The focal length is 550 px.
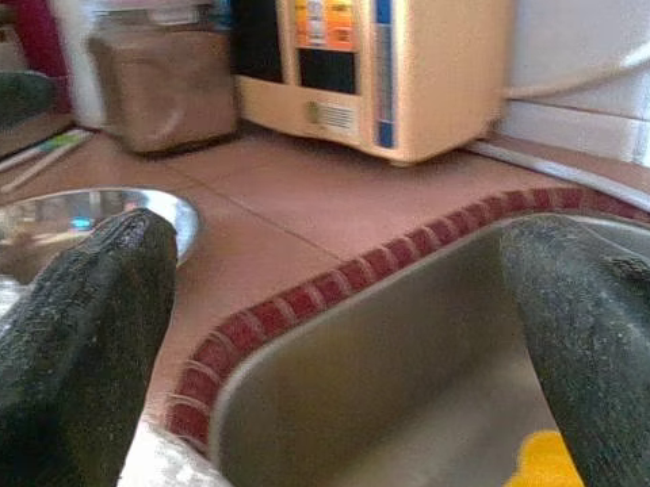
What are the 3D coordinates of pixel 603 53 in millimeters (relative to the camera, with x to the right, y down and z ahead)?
(220, -151, 420)

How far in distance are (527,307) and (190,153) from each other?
457 millimetres

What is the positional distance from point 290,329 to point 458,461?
0.174m

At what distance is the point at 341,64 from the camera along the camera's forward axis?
0.403 m

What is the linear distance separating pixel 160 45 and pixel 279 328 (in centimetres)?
30.2

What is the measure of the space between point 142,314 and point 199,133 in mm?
448

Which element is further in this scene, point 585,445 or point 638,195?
point 638,195

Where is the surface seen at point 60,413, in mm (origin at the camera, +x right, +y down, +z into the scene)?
(-28, 18, 58)

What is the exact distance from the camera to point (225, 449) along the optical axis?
236 mm

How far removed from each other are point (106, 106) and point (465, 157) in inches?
13.58

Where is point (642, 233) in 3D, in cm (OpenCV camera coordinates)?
(20.6, -0.7, 35.1)

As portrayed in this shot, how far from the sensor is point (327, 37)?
1.329 ft

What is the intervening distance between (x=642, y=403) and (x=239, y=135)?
51.0 centimetres

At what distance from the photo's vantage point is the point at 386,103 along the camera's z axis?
0.388m

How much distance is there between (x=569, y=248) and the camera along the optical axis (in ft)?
0.263

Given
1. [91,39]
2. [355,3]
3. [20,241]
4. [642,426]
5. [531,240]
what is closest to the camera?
[642,426]

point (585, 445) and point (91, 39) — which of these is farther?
point (91, 39)

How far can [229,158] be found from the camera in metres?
0.486

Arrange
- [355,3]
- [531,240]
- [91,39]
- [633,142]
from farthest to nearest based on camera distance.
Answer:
[91,39]
[633,142]
[355,3]
[531,240]

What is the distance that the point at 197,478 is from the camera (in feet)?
0.517

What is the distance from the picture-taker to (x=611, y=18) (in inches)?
16.03

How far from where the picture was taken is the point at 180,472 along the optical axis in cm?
15.9

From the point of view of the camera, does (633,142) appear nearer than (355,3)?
No
